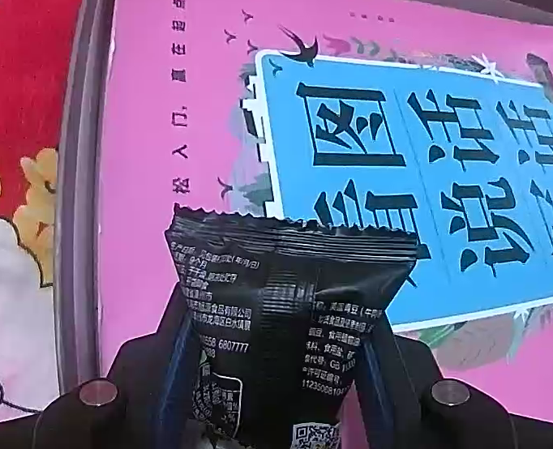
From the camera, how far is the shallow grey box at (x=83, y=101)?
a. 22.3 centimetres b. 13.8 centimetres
b
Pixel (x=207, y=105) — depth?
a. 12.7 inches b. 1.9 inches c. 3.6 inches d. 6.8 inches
d
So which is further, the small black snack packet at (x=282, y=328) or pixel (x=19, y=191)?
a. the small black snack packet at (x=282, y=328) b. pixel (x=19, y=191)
b
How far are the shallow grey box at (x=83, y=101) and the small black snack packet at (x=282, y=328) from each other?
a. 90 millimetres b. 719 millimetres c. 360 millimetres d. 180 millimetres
a
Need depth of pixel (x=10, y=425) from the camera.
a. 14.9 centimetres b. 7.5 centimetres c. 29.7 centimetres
b
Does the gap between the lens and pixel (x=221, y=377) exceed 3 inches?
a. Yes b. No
a
